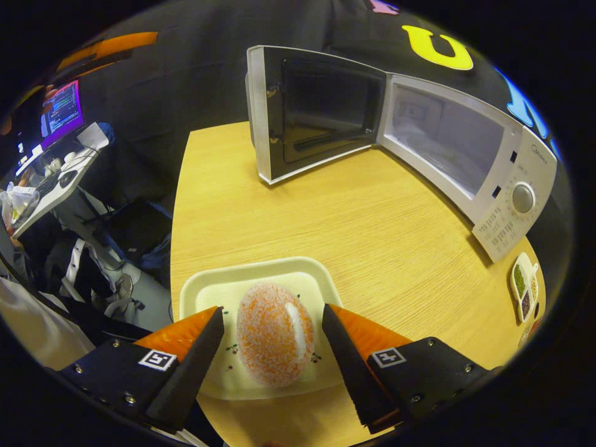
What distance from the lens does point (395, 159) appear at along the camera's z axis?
15.72 inches

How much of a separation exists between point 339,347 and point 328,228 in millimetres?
164

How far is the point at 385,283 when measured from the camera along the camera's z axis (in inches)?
7.64

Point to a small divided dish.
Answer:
(524, 288)

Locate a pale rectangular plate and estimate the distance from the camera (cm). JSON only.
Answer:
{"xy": [245, 279], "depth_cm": 19.2}

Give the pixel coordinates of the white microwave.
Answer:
(500,186)

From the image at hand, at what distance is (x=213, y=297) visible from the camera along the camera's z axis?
176mm

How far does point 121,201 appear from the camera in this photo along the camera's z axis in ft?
2.37

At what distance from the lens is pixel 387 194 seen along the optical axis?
30.3 centimetres

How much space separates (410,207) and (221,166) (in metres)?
0.34

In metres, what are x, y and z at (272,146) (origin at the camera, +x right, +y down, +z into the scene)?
(-0.030, -0.114, 0.241)

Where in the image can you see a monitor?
(63, 112)

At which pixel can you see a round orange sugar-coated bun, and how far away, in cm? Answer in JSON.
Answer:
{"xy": [275, 331], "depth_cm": 12.5}

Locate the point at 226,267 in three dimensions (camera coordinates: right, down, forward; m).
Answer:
(-0.071, 0.050, 0.186)

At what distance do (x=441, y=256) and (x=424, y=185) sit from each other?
185 mm

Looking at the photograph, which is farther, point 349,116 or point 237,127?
point 237,127

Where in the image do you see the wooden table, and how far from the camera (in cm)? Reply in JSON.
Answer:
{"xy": [370, 217], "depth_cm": 26.2}

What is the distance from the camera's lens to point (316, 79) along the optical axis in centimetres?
21.5

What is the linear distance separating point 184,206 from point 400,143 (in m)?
0.46

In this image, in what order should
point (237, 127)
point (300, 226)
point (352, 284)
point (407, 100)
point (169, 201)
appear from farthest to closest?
point (169, 201) → point (237, 127) → point (407, 100) → point (300, 226) → point (352, 284)

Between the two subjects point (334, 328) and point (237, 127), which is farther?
point (237, 127)

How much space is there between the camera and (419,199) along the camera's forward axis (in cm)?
30.1

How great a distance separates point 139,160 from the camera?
770 mm
